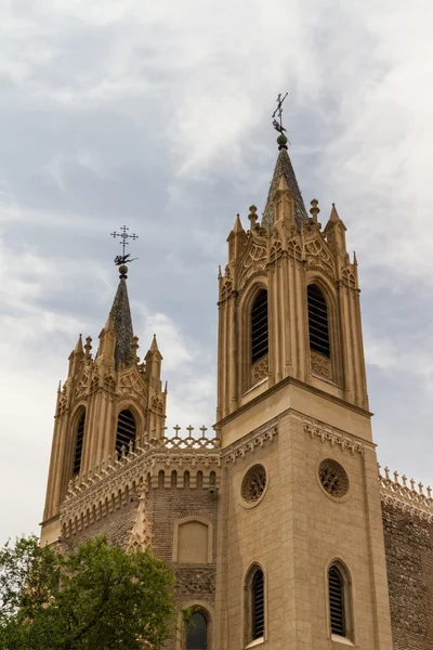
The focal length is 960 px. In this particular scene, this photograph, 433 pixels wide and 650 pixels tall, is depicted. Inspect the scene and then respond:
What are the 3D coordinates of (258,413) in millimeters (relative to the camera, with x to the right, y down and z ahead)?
(1542, 3265, 35531)

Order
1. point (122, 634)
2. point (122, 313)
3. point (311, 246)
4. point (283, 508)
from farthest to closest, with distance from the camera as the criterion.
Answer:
point (122, 313), point (311, 246), point (283, 508), point (122, 634)

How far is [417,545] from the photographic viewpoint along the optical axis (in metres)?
37.2

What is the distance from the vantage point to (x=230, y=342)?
3897 centimetres

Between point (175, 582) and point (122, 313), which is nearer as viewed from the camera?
point (175, 582)

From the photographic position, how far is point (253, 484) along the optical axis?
34.4m

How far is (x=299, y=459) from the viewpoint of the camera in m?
33.1

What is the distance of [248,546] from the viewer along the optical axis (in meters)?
33.2

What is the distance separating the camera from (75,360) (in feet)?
164

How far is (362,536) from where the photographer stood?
1330 inches

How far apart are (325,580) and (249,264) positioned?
46.6 ft

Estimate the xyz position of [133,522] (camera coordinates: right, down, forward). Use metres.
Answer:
(-3.09, 7.38, 35.84)

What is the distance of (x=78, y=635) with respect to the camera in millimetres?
26094

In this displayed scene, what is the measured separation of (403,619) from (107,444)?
1629 cm

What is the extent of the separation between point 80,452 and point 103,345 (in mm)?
5695

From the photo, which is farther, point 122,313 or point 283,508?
point 122,313

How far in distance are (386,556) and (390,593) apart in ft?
4.73

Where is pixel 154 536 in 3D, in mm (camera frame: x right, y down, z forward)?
(-2241, 7619, 34562)

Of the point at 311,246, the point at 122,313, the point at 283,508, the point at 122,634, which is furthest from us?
the point at 122,313

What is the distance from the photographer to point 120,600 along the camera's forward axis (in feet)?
87.1

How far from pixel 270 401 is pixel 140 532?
6642 mm

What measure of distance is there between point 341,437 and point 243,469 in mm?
3808

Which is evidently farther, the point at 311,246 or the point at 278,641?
the point at 311,246
